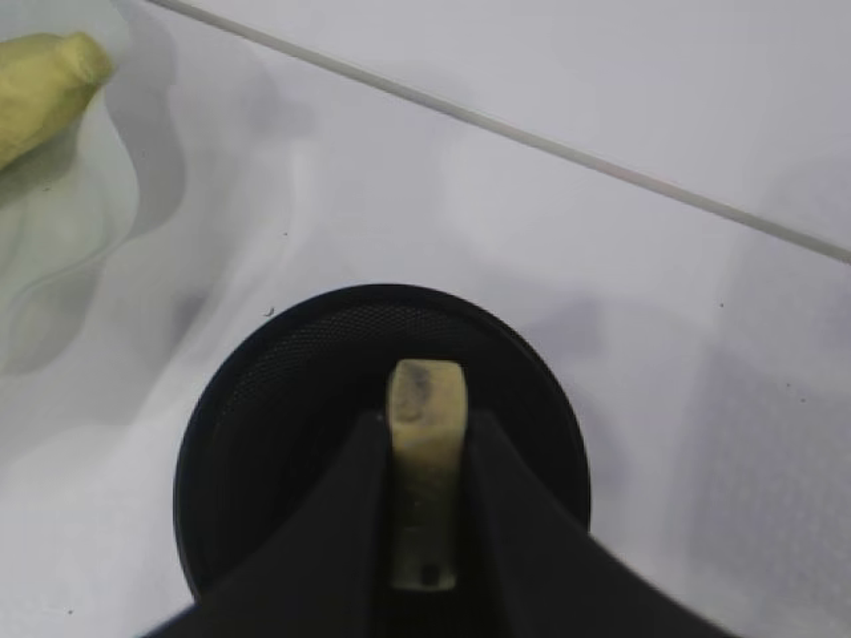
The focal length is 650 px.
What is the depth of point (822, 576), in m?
0.220
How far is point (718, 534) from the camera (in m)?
0.225
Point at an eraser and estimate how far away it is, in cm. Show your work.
Pixel: (423, 465)
Edge pixels: (426, 360), (426, 592)
Size in pixels = 592 − 360 = 232 px
Actual size ≈ 3.8 cm
Distance = focal length × actual size ÷ size in pixels = 650 × 3.8 ÷ 232 = 10.6 cm
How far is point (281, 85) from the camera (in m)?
0.285
